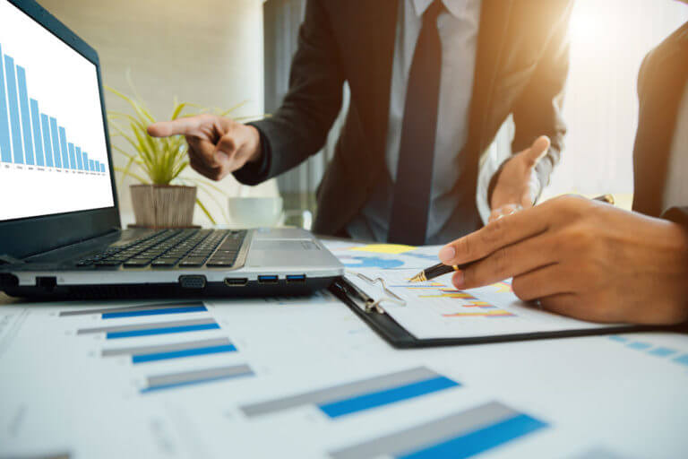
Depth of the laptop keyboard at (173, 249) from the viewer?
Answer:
Approximately 37.3 cm.
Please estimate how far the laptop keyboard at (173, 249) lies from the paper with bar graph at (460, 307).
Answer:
Straight line: 22.5 cm.
